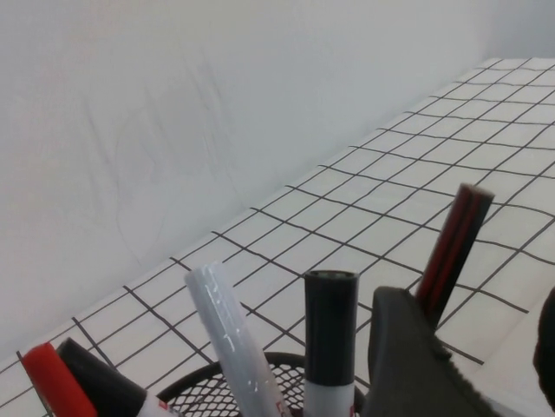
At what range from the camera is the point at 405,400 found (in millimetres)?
60

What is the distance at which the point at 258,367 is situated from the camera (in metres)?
0.174

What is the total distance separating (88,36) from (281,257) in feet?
0.750

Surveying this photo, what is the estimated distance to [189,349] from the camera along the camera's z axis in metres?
0.368

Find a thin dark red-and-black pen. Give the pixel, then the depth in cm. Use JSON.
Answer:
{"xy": [452, 248], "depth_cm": 11.0}

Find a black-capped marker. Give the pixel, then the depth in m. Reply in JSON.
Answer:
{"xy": [330, 334], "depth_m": 0.149}

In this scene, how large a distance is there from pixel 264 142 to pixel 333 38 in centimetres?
13.3

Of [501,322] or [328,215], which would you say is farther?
[328,215]

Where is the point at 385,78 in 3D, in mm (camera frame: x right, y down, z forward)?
(132, -159, 611)

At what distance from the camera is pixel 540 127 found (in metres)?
0.499

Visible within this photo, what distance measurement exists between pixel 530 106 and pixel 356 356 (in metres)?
0.370

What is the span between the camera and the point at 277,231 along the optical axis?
0.475 meters

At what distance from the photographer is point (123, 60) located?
42.5 cm

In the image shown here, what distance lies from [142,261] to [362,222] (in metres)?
0.201

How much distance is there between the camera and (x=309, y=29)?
0.529 meters

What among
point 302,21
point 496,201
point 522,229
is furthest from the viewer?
point 302,21

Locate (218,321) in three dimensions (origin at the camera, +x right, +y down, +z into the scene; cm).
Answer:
(-1.8, 3.5, 17.5)

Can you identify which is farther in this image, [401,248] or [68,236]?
[68,236]

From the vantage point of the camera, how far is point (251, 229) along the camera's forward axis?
49.1 centimetres
